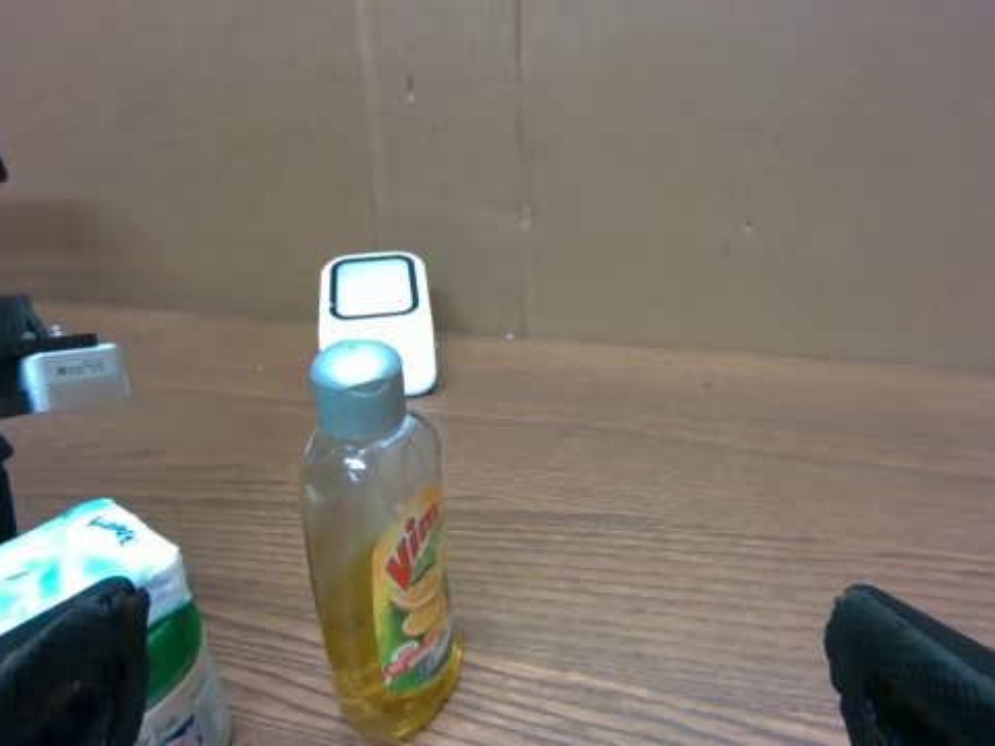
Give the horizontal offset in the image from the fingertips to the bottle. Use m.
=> 0.047 m left
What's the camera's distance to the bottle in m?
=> 0.235 m
